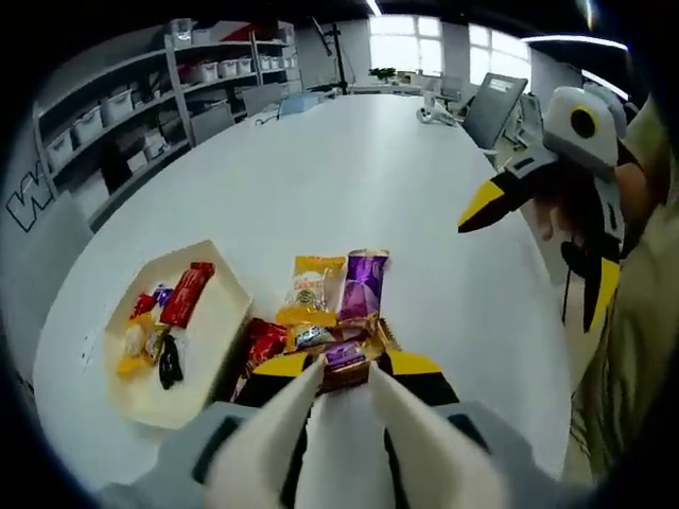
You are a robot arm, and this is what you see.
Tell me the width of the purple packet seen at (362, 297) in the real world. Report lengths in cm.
That'd be about 2.9 centimeters.
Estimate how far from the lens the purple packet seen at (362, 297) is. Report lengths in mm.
The camera is 166 millimeters from the purple packet seen at (362, 297).
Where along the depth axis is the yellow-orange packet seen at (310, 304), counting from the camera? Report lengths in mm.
Maybe 168 millimeters.
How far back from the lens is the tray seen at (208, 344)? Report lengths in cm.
I'd estimate 15.7 centimeters.
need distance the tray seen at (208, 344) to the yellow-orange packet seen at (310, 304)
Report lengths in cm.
They're about 9.9 centimeters apart.
